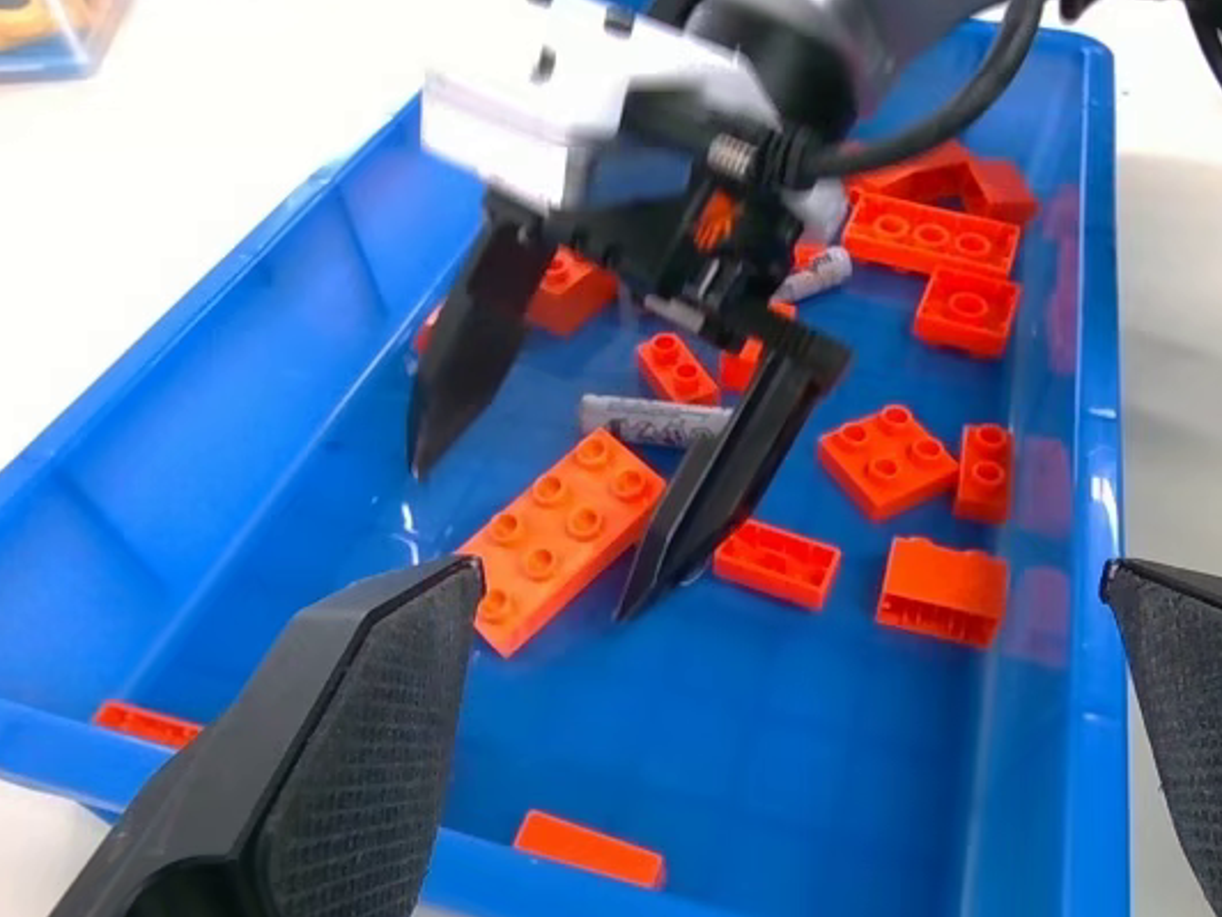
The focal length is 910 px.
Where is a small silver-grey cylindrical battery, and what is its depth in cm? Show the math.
Location: (832, 267)
Opposite edges: (786, 300), (849, 254)
Apparent size = √((849 − 786)² + (300 − 254)²) = 78 px
Real size ≈ 2.8 cm
Depth = focal length × real size / apparent size = 910 × 2.8 / 78 = 32.7 cm
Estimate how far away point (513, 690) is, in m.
0.22
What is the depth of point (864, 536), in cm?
25.0
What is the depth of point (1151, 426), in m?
0.29
